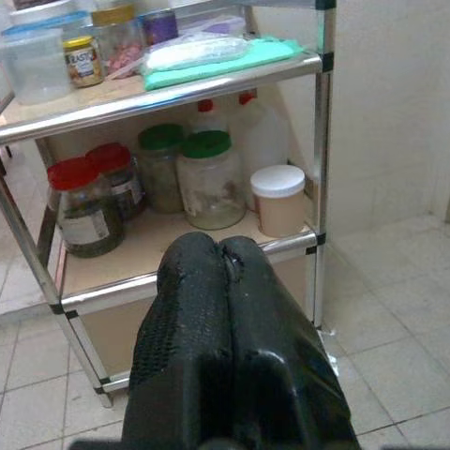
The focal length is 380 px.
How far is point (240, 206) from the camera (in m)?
0.836
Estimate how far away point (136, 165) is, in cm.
91.6
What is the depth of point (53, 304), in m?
0.729
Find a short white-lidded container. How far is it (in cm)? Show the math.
Position in the image: (281, 199)
Endpoints: (276, 165), (280, 237)
Apparent size = √((280 − 276)² + (237 − 165)²) = 72 px
True size ≈ 14.9 cm
Distance from the camera = focal length × true size ÷ apparent size = 380 × 14.9 ÷ 72 = 78.6 cm
